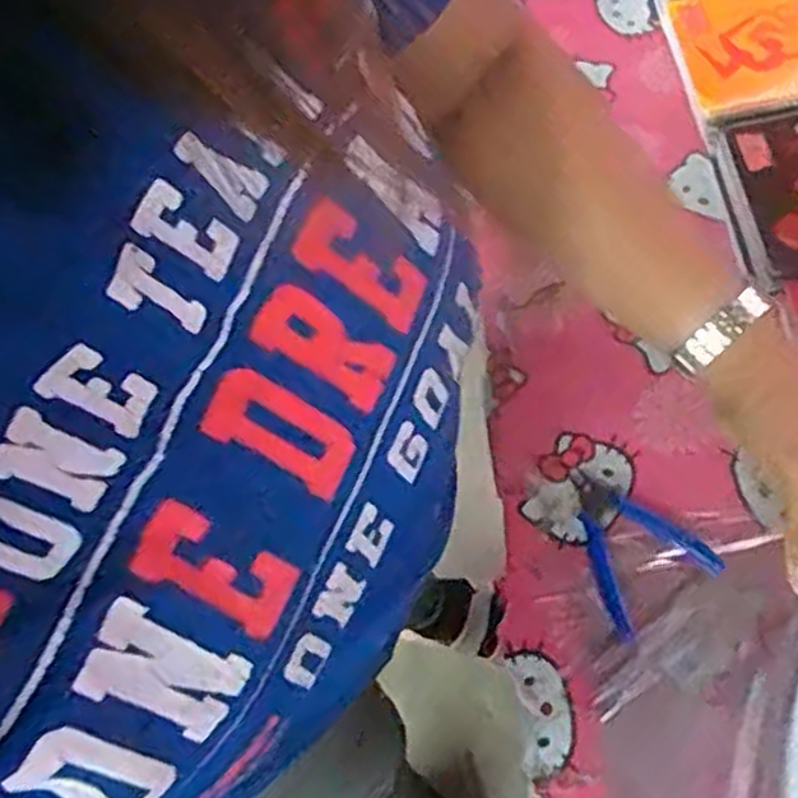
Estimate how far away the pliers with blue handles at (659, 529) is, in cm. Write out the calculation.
Endpoints: (574, 479), (724, 566)
True span ≈ 12.5 cm
Span in the image = √((724 - 574)² + (566 - 479)²) = 173 px
Focal length ≈ 880 px
Depth = focal length × true span / span in the image = 880 × 12.5 / 173 = 63.6 cm
